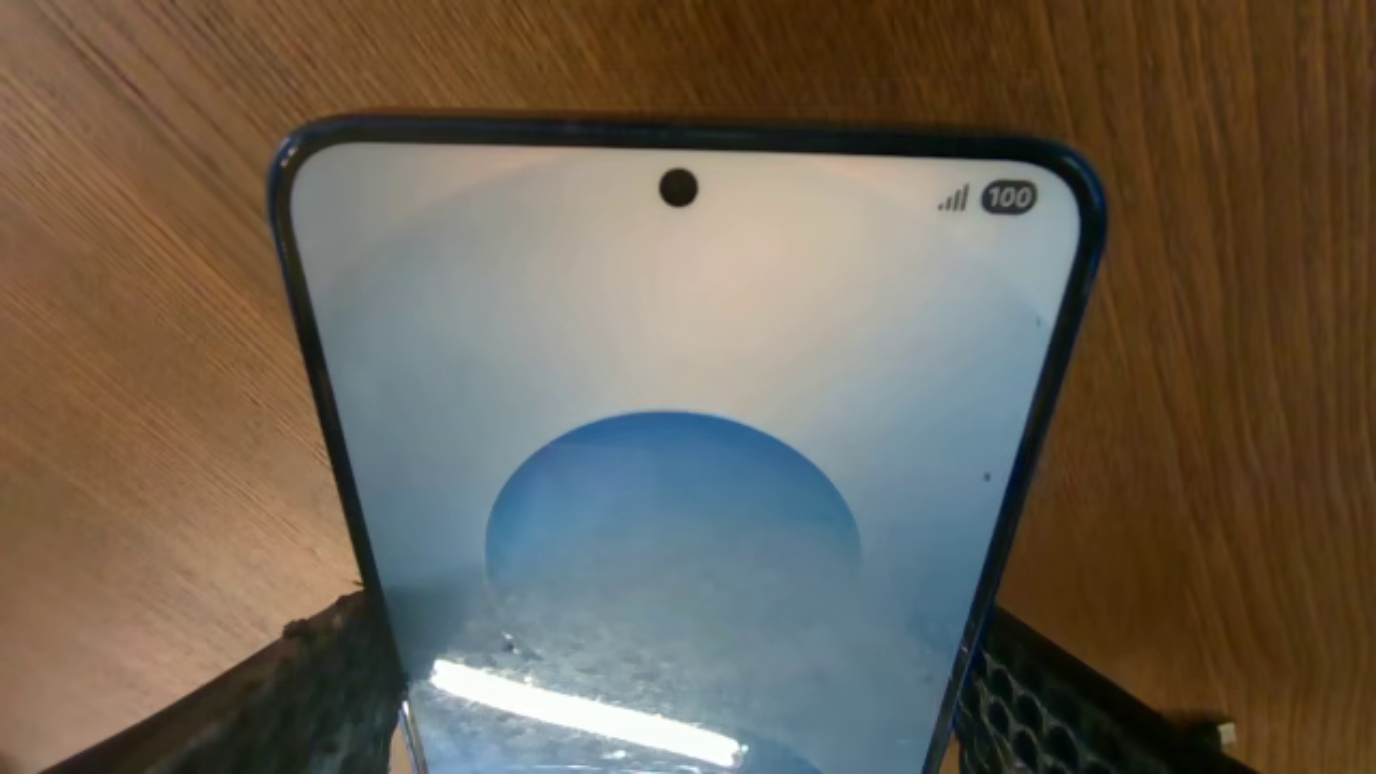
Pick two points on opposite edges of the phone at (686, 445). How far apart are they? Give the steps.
Real size ≈ 7.3 cm
Opposite edges: (328, 443), (1037, 447)
Size in pixels = sqrt((1037 - 328)^2 + (447 - 443)^2) = 709 px
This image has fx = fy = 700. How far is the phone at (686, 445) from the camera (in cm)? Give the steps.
Distance = focal length * real size / size in pixels = 700 * 7.3 / 709 = 7.2 cm
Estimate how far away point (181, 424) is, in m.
0.19
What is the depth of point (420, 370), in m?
0.07
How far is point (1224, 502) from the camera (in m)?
0.19
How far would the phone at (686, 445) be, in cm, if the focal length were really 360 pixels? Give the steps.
Distance = focal length * real size / size in pixels = 360 * 7.3 / 709 = 3.7 cm
